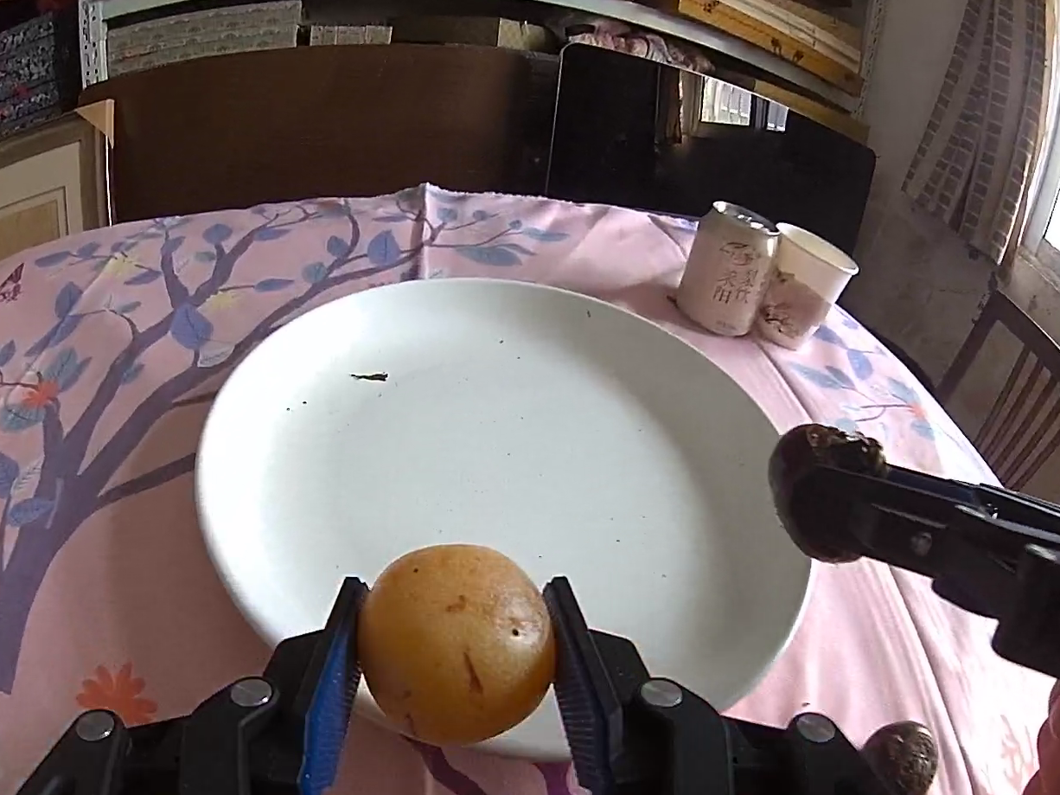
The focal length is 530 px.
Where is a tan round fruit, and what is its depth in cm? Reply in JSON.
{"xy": [459, 644], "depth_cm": 9.1}
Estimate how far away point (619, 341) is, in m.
0.287
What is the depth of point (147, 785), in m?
0.060
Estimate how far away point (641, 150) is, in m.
0.896
